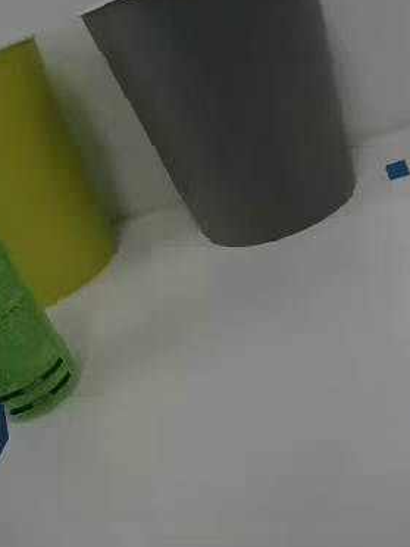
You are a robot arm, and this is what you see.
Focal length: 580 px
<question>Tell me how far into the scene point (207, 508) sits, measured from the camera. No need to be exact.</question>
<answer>29 centimeters</answer>
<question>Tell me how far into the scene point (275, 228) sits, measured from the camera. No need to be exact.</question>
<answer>50 centimeters</answer>
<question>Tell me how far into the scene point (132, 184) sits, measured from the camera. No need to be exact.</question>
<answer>69 centimeters</answer>
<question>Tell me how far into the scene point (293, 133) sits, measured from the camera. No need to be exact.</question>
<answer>46 centimeters</answer>
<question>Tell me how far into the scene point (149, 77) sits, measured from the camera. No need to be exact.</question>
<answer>44 centimeters</answer>
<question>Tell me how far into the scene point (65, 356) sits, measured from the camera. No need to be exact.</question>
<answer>42 centimeters</answer>
